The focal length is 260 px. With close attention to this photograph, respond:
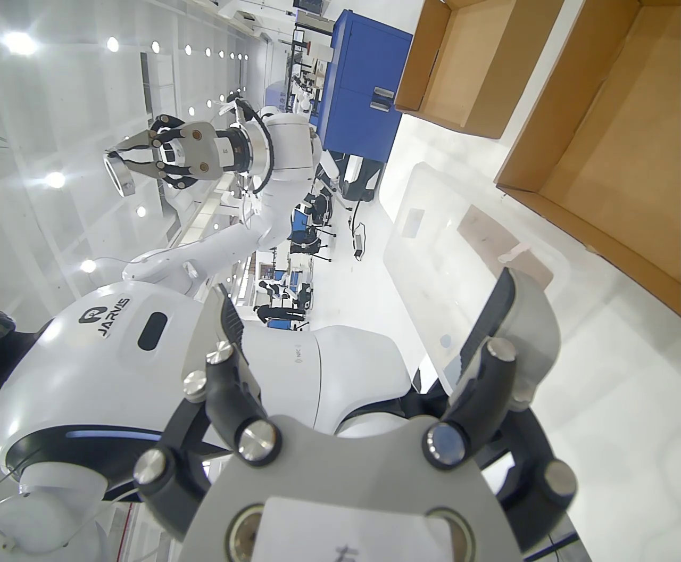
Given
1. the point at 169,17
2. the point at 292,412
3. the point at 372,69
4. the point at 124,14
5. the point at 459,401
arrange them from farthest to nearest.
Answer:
the point at 169,17, the point at 124,14, the point at 372,69, the point at 292,412, the point at 459,401

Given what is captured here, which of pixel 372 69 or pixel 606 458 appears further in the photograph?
pixel 372 69

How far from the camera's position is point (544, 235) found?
1.001 ft

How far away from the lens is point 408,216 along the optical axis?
0.470 metres

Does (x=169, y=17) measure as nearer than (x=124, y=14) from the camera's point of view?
No

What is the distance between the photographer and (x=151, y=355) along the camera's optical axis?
327mm

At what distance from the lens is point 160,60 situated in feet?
12.733

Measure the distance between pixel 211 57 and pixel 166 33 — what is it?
4.517ft

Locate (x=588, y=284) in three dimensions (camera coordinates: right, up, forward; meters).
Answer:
(0.239, -0.016, 0.256)

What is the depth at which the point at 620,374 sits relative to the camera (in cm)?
21.9

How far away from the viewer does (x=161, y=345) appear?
0.346m

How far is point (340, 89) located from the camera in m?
1.259

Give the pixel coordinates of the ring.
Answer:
(121, 175)

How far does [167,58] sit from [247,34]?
8.397 ft

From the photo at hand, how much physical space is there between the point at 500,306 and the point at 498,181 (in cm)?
25.8

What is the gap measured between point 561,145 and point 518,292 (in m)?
0.292

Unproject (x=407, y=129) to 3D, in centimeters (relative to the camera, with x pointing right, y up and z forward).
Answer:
(14.3, 36.3, 66.1)

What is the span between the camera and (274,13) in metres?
4.750
